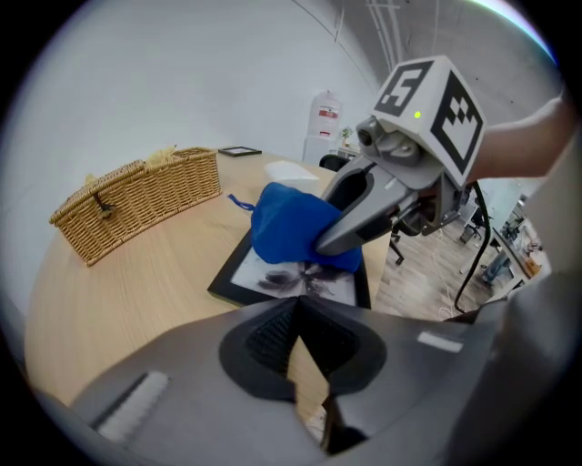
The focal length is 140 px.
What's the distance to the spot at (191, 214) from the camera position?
8.2 inches, roughly.

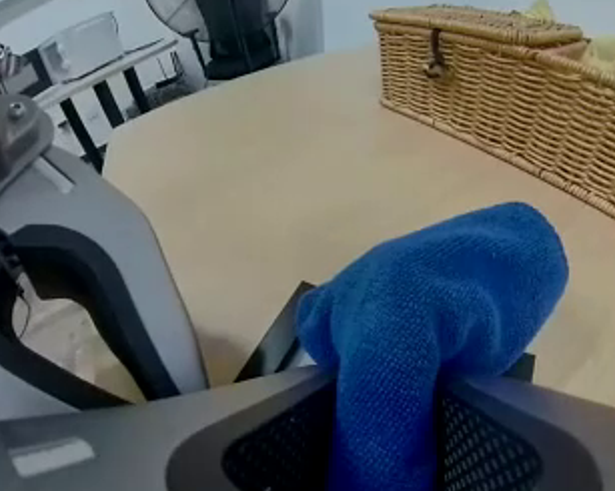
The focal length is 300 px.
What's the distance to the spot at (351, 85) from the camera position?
14.9 inches, roughly.

